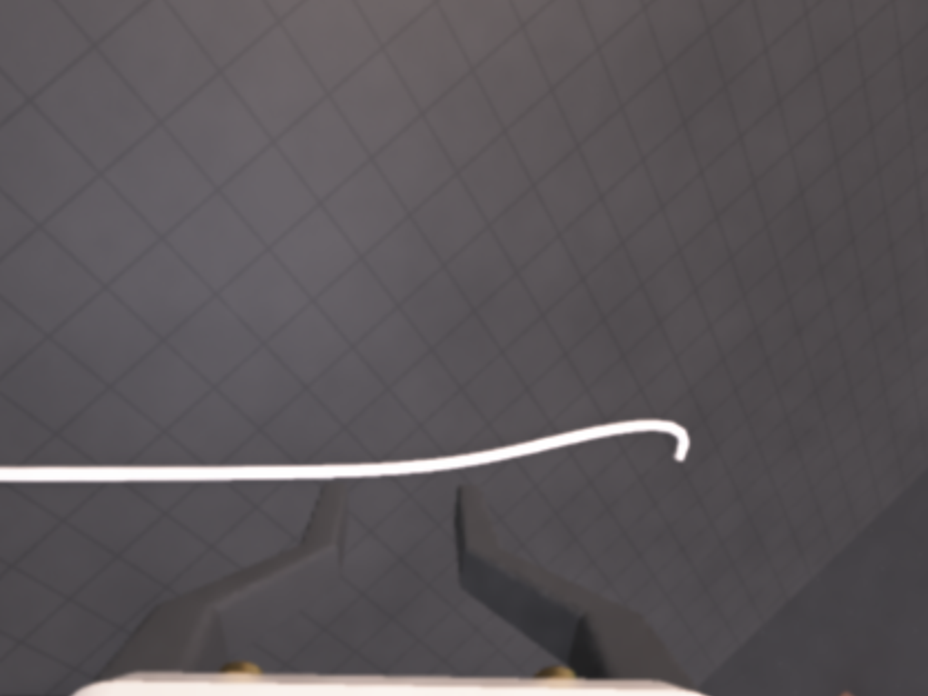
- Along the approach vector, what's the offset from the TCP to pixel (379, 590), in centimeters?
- 9 centimeters
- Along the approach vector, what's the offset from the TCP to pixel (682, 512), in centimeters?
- 16 centimeters
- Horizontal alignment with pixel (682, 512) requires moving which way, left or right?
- right
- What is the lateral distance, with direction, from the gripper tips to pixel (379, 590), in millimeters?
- 12 millimeters to the left
